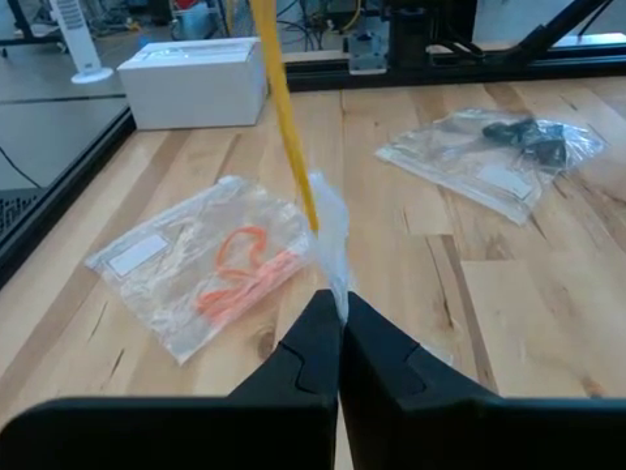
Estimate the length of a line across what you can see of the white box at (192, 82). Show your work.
Actual span: about 10.8 cm
Edges: (190, 42), (195, 127)
Span in pixels = sqrt((195 - 190)^2 + (127 - 42)^2) = 85 px
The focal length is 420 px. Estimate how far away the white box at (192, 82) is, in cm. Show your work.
Distance = focal length * actual span / span in pixels = 420 * 10.8 / 85 = 53.4 cm
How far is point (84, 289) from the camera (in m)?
0.327
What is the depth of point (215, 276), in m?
0.325
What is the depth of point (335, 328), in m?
0.081
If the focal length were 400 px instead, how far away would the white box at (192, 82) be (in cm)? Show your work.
Distance = focal length * actual span / span in pixels = 400 * 10.8 / 85 = 50.8 cm
